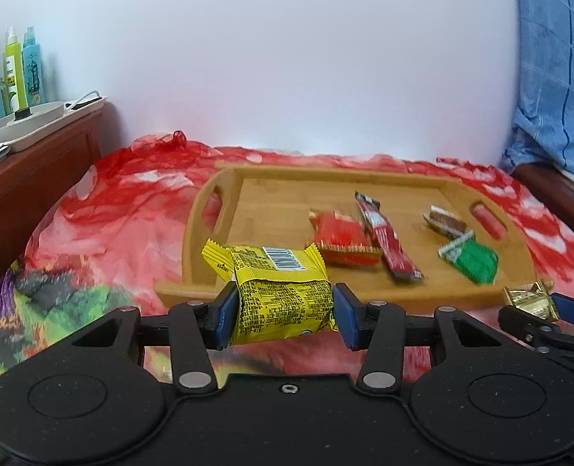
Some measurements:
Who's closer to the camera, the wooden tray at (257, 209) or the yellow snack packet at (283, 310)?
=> The yellow snack packet.
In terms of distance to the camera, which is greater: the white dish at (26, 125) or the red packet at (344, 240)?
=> The white dish.
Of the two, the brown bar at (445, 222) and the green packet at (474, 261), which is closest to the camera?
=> The green packet.
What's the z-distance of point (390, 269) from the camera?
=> 28.3 cm.
